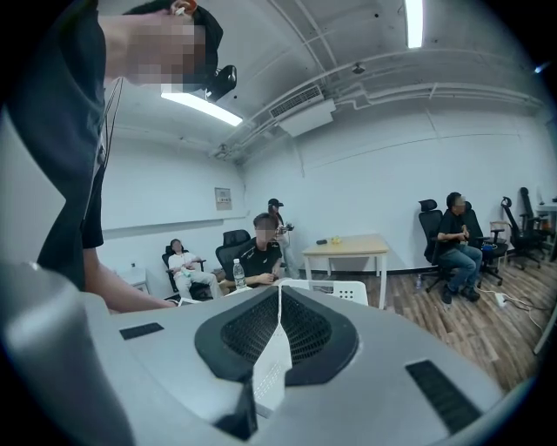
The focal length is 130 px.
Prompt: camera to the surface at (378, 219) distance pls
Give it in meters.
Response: That's 1.88 m.

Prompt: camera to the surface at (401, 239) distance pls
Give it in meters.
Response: That's 1.66 m.

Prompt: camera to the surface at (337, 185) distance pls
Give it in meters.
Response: That's 2.23 m.

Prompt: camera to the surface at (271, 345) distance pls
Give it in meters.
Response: That's 0.30 m.

